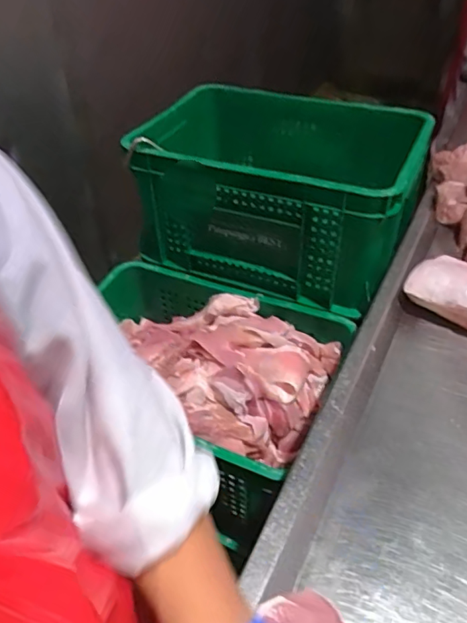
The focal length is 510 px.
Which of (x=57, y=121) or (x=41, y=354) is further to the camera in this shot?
(x=57, y=121)

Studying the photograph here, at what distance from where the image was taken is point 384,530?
0.574 m

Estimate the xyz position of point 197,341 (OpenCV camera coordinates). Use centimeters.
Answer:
(-6.7, 5.5, 94.5)

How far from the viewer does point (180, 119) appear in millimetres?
1099

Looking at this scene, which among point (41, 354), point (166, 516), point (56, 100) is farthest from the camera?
point (56, 100)

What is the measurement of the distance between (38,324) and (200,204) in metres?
0.687

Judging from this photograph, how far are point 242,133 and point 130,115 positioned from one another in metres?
0.258

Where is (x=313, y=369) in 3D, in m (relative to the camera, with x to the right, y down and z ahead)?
(0.150, 0.109, 0.956)

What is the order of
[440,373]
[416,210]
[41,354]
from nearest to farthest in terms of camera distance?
[41,354] → [440,373] → [416,210]

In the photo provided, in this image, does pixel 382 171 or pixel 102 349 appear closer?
pixel 102 349

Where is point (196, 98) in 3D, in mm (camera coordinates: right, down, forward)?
(-81, -472, 1140)

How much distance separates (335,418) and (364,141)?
723 millimetres

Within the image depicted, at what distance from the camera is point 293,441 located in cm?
92.0

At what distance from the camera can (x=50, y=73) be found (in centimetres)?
106.1

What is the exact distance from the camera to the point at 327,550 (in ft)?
1.817

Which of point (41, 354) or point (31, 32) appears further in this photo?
point (31, 32)

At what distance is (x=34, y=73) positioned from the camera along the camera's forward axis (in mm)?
1074

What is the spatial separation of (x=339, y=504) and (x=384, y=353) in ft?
0.887

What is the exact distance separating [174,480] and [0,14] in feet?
3.376

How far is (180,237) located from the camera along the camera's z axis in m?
1.045

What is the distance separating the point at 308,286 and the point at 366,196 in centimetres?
23.3

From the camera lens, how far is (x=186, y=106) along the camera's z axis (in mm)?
1108

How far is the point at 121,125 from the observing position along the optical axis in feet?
3.735
